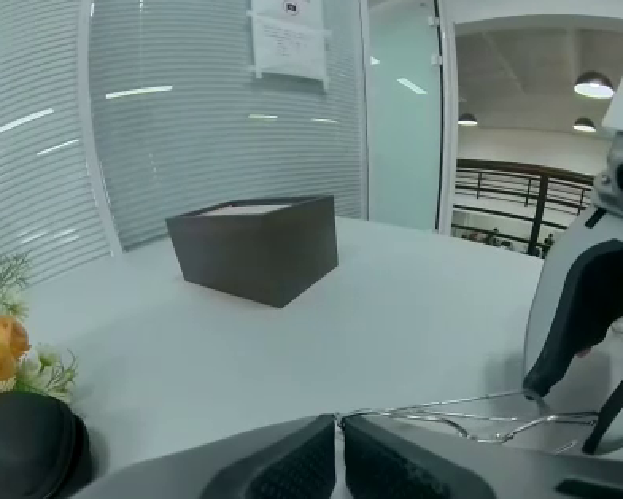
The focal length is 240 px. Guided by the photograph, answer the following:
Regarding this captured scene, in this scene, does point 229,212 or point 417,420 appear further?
point 229,212

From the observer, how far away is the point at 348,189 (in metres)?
1.204

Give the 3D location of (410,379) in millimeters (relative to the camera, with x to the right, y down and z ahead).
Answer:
(67, 86, 137)

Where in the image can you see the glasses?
(468, 413)

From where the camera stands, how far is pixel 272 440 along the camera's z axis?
0.066m

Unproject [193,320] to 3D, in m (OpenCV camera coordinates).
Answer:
(-0.129, 0.072, 0.240)

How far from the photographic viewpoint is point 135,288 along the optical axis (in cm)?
35.2

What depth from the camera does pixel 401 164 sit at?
4.870 ft

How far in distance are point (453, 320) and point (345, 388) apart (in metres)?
0.125

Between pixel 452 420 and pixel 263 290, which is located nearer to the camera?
pixel 452 420

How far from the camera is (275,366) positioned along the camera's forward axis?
0.166 meters

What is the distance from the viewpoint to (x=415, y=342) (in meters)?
0.171

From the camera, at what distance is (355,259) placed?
356mm

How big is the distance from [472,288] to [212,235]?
30.6 centimetres

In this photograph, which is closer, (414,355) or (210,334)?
(414,355)

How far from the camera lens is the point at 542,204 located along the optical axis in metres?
1.448

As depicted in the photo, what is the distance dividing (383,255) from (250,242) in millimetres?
216

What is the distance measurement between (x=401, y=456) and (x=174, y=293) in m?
0.342
